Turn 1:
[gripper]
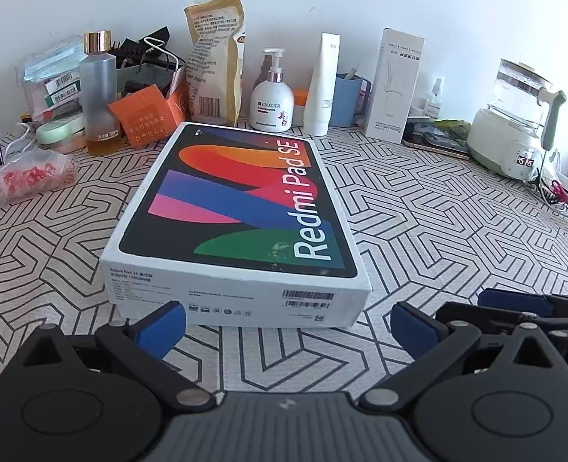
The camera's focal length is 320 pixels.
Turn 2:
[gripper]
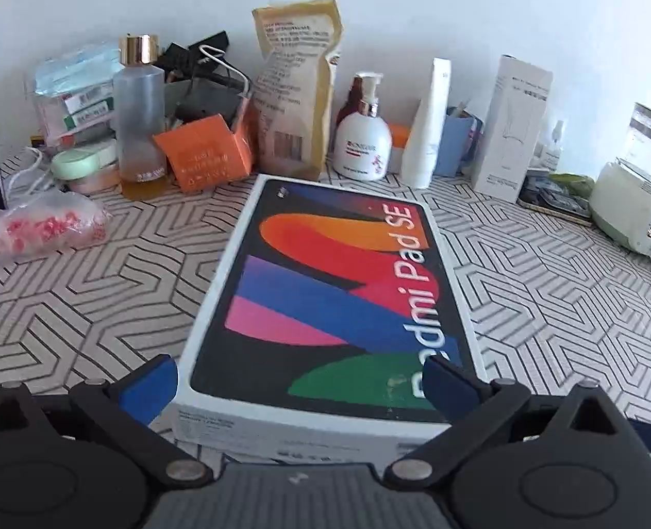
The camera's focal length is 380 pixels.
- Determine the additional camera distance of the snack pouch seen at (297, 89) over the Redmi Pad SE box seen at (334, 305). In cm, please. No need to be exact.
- approx. 14 cm
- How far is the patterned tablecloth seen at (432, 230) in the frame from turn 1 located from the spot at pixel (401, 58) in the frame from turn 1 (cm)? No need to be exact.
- approx. 33 cm
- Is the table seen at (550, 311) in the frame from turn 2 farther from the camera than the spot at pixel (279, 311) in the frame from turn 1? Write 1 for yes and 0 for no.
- 1
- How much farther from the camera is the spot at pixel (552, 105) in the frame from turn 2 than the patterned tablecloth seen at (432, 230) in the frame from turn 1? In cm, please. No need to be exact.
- 21 cm
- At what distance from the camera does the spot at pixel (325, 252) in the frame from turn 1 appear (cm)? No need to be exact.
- approx. 22 cm
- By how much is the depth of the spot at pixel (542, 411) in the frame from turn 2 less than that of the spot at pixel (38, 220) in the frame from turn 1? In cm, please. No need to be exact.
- 19 cm
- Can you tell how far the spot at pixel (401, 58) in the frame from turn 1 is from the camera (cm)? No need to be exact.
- approx. 48 cm
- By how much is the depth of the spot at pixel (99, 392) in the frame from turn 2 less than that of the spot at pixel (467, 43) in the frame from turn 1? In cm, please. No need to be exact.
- 47 cm
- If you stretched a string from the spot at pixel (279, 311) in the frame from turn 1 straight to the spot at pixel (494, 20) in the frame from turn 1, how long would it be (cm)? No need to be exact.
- approx. 81 cm
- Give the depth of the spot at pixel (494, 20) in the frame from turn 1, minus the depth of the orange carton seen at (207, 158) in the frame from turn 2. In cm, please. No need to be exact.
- 13 cm
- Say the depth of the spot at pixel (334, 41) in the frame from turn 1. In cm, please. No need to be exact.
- approx. 46 cm
